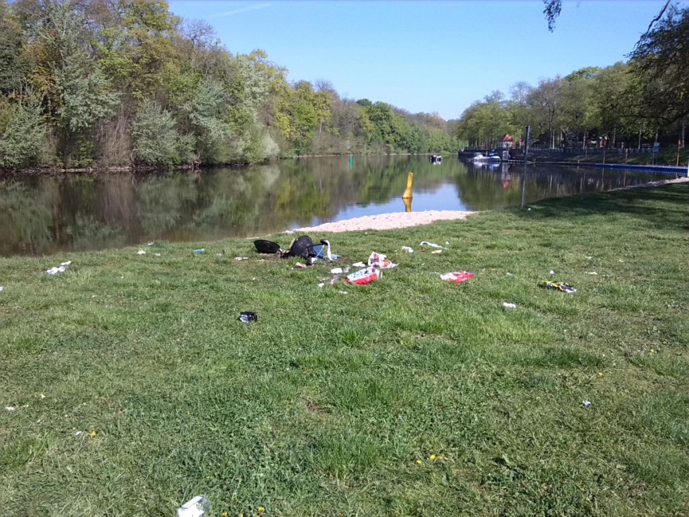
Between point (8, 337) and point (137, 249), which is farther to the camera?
point (137, 249)

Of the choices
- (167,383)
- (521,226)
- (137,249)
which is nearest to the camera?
(167,383)

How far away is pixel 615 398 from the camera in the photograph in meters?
3.94

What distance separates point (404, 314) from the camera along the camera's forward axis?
19.0 feet

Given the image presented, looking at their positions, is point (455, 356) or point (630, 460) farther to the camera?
point (455, 356)

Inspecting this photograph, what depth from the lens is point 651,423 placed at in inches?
140

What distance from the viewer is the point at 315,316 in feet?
19.1

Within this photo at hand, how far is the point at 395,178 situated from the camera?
156 feet

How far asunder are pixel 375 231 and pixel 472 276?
254 inches

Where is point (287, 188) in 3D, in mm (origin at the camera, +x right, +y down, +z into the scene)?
(-4013, -4963, 34812)

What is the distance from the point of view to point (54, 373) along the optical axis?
172 inches

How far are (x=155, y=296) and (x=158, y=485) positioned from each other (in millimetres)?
4243

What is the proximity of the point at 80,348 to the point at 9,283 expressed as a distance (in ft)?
12.6

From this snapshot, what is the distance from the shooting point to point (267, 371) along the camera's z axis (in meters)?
4.41

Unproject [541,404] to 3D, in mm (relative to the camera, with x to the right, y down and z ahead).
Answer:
(1542, 1141, 3863)

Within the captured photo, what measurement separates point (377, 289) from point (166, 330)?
9.63ft

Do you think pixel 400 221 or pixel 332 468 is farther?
pixel 400 221

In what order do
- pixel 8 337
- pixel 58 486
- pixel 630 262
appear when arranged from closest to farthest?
pixel 58 486, pixel 8 337, pixel 630 262

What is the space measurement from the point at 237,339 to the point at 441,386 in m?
2.19

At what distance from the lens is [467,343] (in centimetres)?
496

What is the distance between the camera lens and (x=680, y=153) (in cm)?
5416

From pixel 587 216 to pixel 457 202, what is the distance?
12.8 metres

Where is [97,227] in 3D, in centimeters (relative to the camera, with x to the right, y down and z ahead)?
(-912, -113, 1825)
